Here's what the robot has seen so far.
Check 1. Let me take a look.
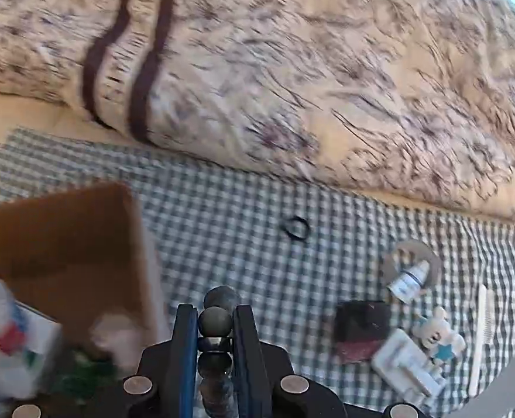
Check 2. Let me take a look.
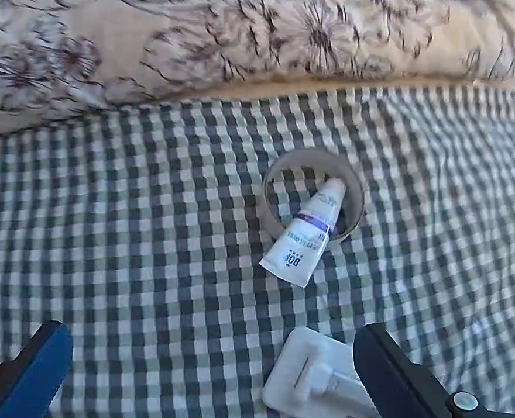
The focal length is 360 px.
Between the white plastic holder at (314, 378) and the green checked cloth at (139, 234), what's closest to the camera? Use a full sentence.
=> When the white plastic holder at (314, 378) and the green checked cloth at (139, 234) are compared by distance to the camera, the closer is the white plastic holder.
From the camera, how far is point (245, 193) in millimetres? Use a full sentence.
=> From where the picture was taken, point (245, 193) is about 283mm away.
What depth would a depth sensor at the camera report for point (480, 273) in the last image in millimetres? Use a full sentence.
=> From the lens, point (480, 273) in the last image is about 273mm away.
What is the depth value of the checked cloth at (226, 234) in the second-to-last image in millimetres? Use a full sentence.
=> Along the camera's viewing axis, the checked cloth at (226, 234) in the second-to-last image is 463mm out.
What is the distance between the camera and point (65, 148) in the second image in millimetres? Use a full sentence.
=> The distance from the camera to point (65, 148) in the second image is 280mm.
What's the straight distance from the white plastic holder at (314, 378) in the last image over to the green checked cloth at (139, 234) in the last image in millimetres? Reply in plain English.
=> Straight-line distance, the white plastic holder at (314, 378) in the last image to the green checked cloth at (139, 234) in the last image: 162mm.
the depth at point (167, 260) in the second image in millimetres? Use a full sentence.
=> Point (167, 260) in the second image appears at a camera distance of 255mm.
